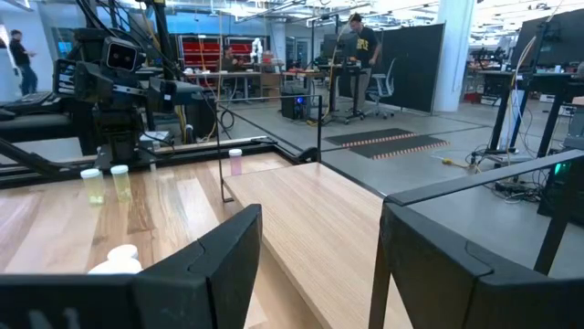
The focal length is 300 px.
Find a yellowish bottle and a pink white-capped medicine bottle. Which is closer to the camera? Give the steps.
Yellowish bottle: pixel (119, 170), depth: about 49.9 cm
Pink white-capped medicine bottle: pixel (234, 152), depth: about 57.4 cm
Depths: 49.9 < 57.4
Closer: yellowish bottle
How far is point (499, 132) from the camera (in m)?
2.21
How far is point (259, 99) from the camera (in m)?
3.14
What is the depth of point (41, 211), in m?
0.47
